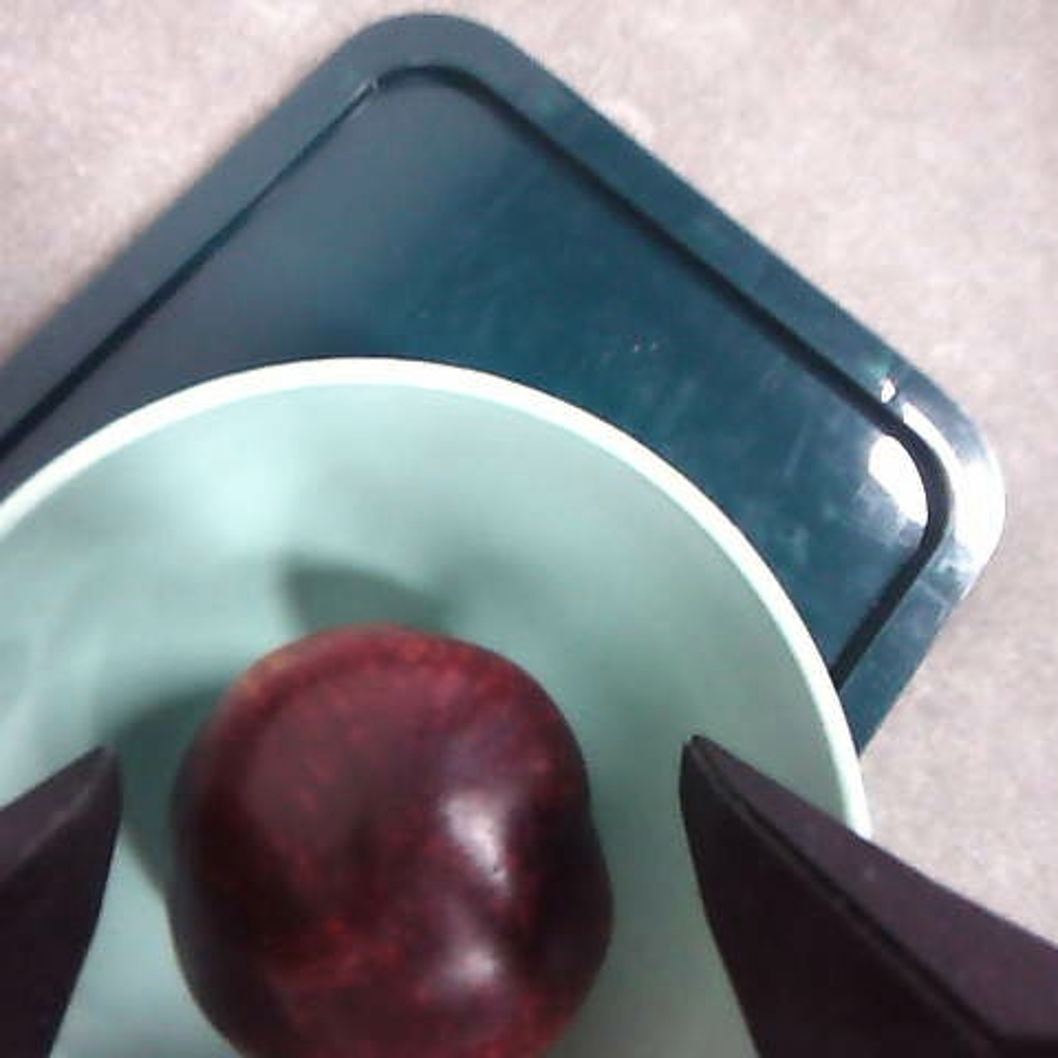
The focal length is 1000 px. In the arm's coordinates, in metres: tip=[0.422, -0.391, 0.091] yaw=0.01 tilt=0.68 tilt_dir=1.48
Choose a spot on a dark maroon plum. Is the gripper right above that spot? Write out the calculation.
Dark maroon plum: pixel (389, 838)
Spot straight below the gripper: (412, 770)
Gap right in the picture ≈ -0.003 m
Gap up in the picture ≈ -0.008 m
Picture right, in the arm's axes = (cos(yaw), sin(yaw)) = (cos(0.01), sin(0.01)) = (1.000, 0.010)
Picture up, in the arm's axes = (-sin(yaw), cos(yaw)) = (-0.010, 1.000)
Move = gap right × picture right + gap up × picture up = -0.003 × (1.000, 0.010) + (-0.008) × (-0.010, 1.000) = (-0.003, -0.008) m
Target = tip + move = (0.422, -0.391) + (-0.003, -0.008) = (0.419, -0.399) m
Length of the move = √((-0.003)² + (-0.008)²) = 0.009 m
Lined up (within 0.02 m)? 0.009 < 0.02, so yes
